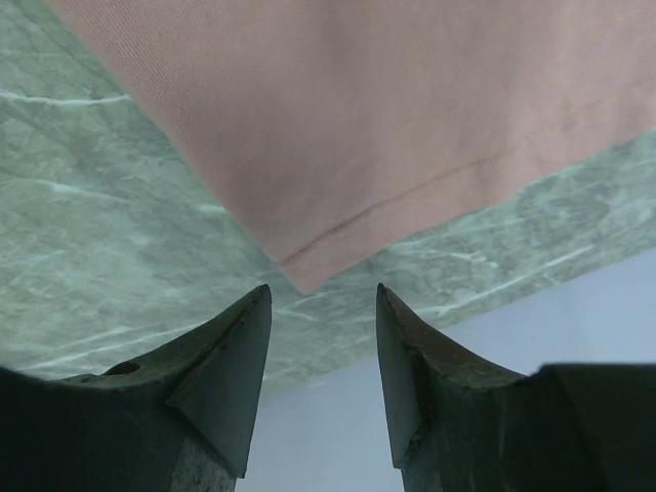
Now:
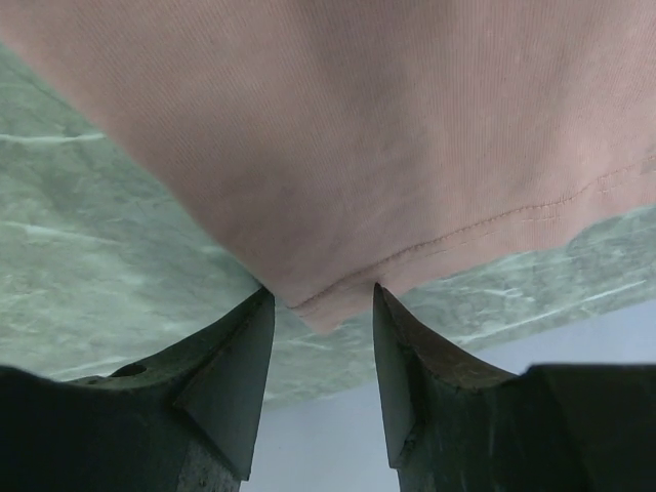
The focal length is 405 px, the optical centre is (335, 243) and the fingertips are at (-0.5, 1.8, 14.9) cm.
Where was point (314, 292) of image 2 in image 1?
[297, 248]
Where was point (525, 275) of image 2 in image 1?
[484, 237]
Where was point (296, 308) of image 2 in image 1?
[282, 263]
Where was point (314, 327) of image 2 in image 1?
[298, 285]
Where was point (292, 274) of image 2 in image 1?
[277, 228]
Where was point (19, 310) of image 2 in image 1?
[39, 272]
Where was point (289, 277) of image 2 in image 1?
[274, 231]
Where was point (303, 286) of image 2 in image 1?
[287, 241]
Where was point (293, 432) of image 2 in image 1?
[287, 416]
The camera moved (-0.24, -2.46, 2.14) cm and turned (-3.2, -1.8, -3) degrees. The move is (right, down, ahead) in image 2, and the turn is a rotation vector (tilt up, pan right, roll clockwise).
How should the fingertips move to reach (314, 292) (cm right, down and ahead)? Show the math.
Same point in image 1: (297, 248)
Lens distortion: small
Corrected for the turn = (297, 248) rotated by (3.2, 1.8, 3) degrees = (310, 224)
Parallax in y = 224 - 292 = -68 px
Pixels from centre = 224 - 243 = -19 px
Depth = (focal length · move down - pixels from centre · move ahead) / parallax = (405 · (-2.46) - (-19) · 2.14) / (-68) = (-996.3 - (-40.66)) / (-68) = -955.64 / (-68) = 14.1 cm
Right of the camera = (x - centre x) · depth / focal length = (314 - 335) · 14.1 / 405 = -0.7 cm
Down from the camera = (y - centre y) · depth / focal length = (292 - 243) · 14.1 / 405 = 1.7 cm
From the fingertips = (right, down, depth) - fingertips = (-0.7, 1.7, 14.1) - (-0.5, 1.8, 14.9) = (-0.2, -0.1, -0.8) cm
Between the fingers? yes
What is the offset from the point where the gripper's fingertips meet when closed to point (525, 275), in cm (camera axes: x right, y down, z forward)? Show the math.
Same point in image 1: (484, 237)
Lens distortion: small
Corrected for the turn = (484, 237) rotated by (3.2, 1.8, 3) degrees = (500, 222)
Parallax in y = 222 - 275 = -53 px
Pixels from centre = 222 - 243 = -21 px
Depth = (focal length · move down - pixels from centre · move ahead) / parallax = (405 · (-2.46) - (-21) · 2.14) / (-53) = (-996.3 - (-44.94)) / (-53) = -951.36 / (-53) = 18.0 cm
Right of the camera = (x - centre x) · depth / focal length = (525 - 335) · 18.0 / 405 = 8.4 cm
Down from the camera = (y - centre y) · depth / focal length = (275 - 243) · 18.0 / 405 = 1.4 cm
From the fingertips = (right, down, depth) - fingertips = (8.4, 1.4, 18.0) - (-0.5, 1.8, 14.9) = (8.9, -0.4, 3.1) cm
Between the fingers? no
